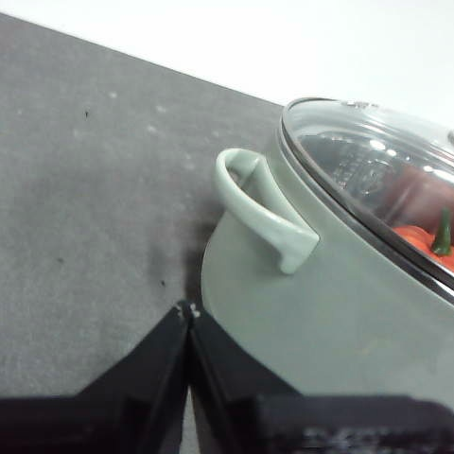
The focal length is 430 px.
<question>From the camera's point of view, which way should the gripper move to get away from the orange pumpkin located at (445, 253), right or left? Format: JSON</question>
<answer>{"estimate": "left"}</answer>
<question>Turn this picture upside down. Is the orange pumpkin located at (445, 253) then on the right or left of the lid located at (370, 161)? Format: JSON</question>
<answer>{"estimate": "left"}</answer>
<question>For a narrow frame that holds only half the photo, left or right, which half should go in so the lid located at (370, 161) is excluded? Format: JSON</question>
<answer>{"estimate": "left"}</answer>
